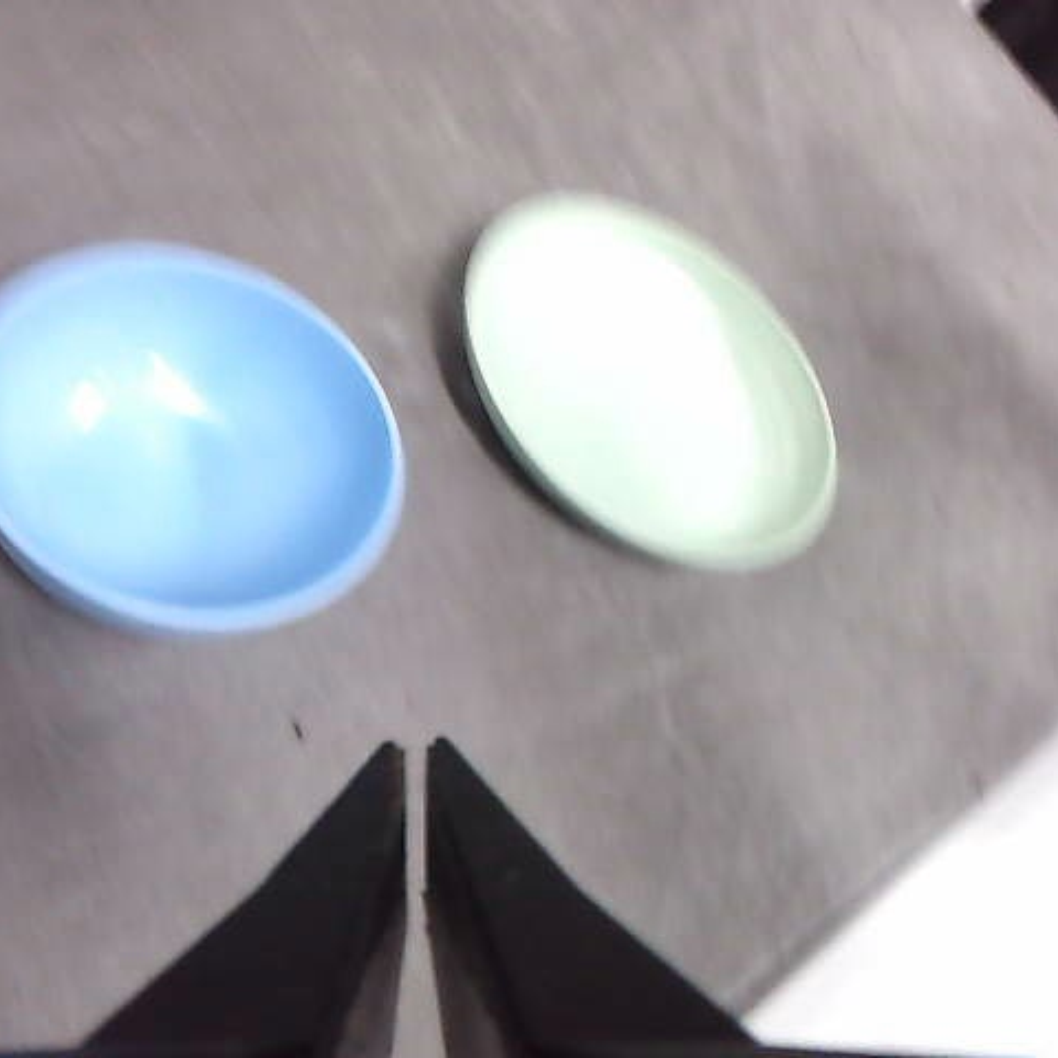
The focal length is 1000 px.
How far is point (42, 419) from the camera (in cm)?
33.0
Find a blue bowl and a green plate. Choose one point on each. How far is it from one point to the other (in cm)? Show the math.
Blue bowl: pixel (177, 441), depth: about 36.2 cm
Green plate: pixel (644, 380), depth: about 49.1 cm
Difference in the image plane: about 20.2 cm
Depth difference = 49.1 - 36.2 = 12.9 cm
Distance = sqrt(difference in the image plane^2 + depth difference^2) = sqrt(20.2^2 + 12.9^2) = 24.0 cm
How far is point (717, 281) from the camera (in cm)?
52.3
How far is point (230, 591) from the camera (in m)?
0.326
